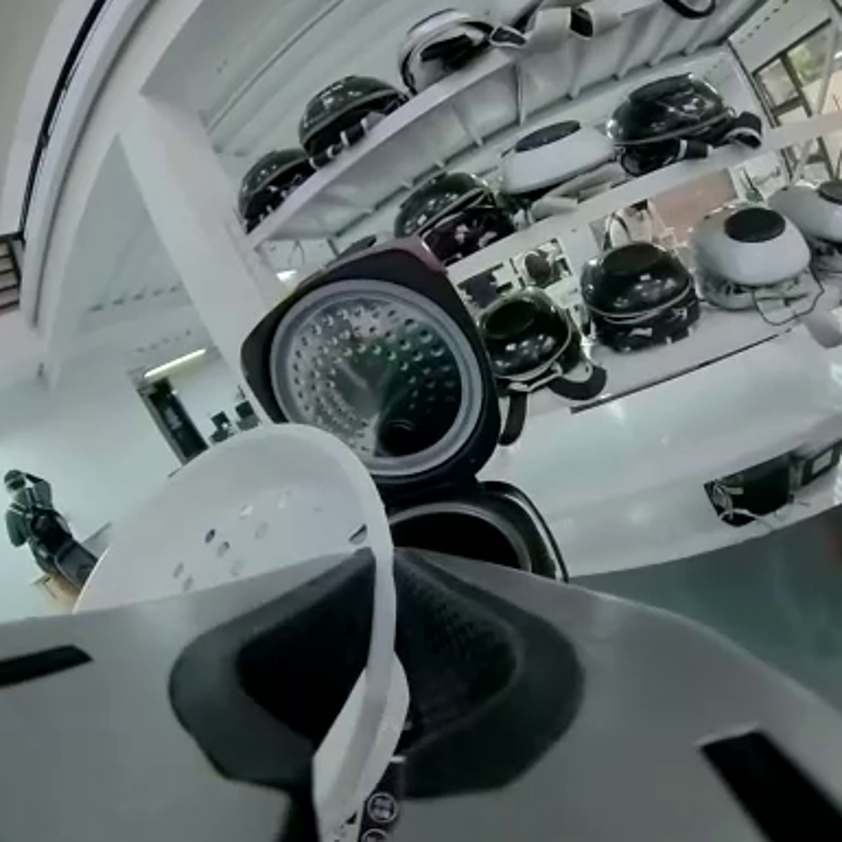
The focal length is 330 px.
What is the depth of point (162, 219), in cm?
99.6
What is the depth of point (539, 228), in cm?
69.4
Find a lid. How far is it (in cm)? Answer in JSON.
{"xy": [372, 355], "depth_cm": 34.2}
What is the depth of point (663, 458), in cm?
88.7
